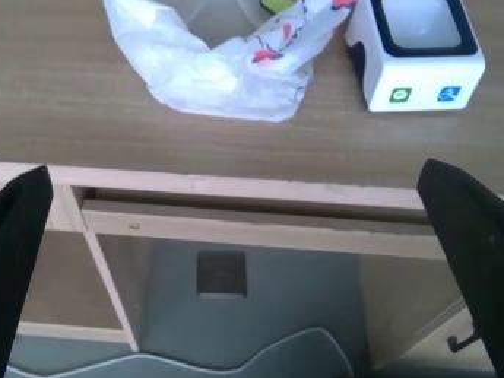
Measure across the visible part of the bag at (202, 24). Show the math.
Actual size ≈ 21.3 cm
Opposite edges: (110, 24), (338, 24)
Apparent size = 338 - 110 = 228 px
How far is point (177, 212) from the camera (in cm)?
50.8
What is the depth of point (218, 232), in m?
0.530
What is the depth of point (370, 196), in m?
0.410
